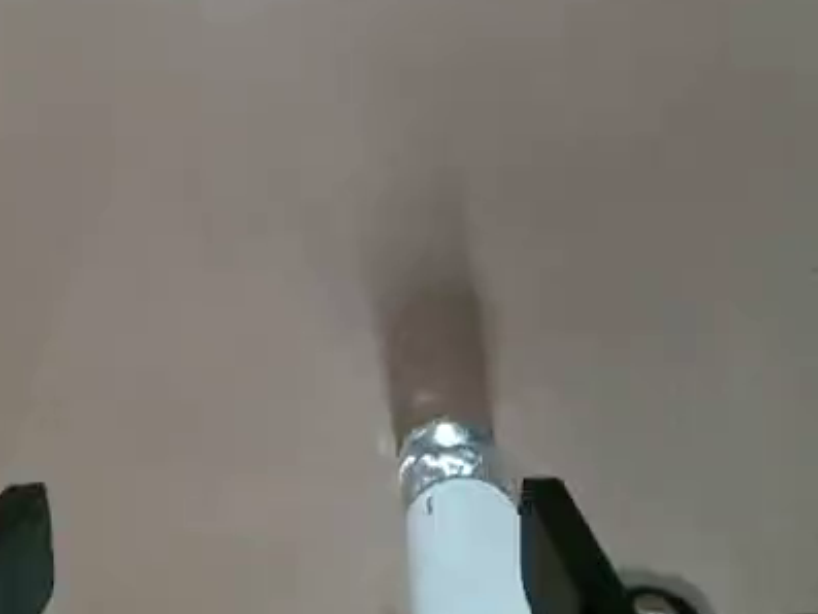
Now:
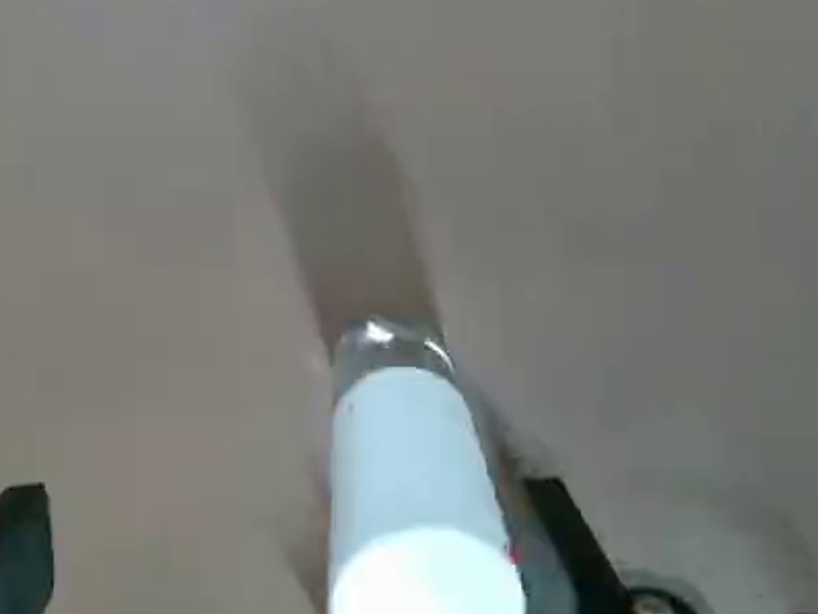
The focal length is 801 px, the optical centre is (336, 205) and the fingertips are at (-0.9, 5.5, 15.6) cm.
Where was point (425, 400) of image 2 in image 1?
[483, 513]
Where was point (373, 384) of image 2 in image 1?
[441, 494]
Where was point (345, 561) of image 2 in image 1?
out of view
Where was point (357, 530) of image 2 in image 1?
out of view
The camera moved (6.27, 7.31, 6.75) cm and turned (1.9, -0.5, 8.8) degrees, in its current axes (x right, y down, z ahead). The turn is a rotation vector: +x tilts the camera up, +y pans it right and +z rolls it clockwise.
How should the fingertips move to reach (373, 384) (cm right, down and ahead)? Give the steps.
In image 1: (441, 494)
Lens distortion: small
Corrected for the turn = (441, 494) rotated by (-1.9, 0.5, -8.8) degrees = (495, 504)
Disparity in x = 495 - 373 = 122 px
Pixels from centre = 495 - 336 = 159 px
Depth = (focal length * move right - pixels from centre * move ahead) / disparity = (801 * 6.27 - 159 * 6.75) / 122 = (5022.27 - 1073.25) / 122 = 3949.02 / 122 = 32.4 cm
Right of the camera = (x - centre x) * depth / focal length = (373 - 336) * 32.4 / 801 = 1.5 cm
Down from the camera = (y - centre y) * depth / focal length = (384 - 205) * 32.4 / 801 = 7.2 cm
From the fingertips = (right, down, depth) - fingertips = (1.5, 7.2, 32.4) - (-0.9, 5.5, 15.6) = (2.4, 1.7, 16.8) cm
If I closed now, would that point be between the fingertips? no
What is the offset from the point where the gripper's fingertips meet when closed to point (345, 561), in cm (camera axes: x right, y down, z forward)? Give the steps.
In image 1: out of view, so can't triangulate
Depth: about 23.2 cm
Right of the camera = (x - centre x) * depth / focal length = (345 - 336) * 23.2 / 801 = 0.3 cm
Down from the camera = (y - centre y) * depth / focal length = (561 - 205) * 23.2 / 801 = 10.3 cm
From the fingertips = (right, down, depth) - fingertips = (0.3, 10.3, 23.2) - (-0.9, 5.5, 15.6) = (1.2, 4.8, 7.6) cm
If I closed now, would that point be between the fingertips? no
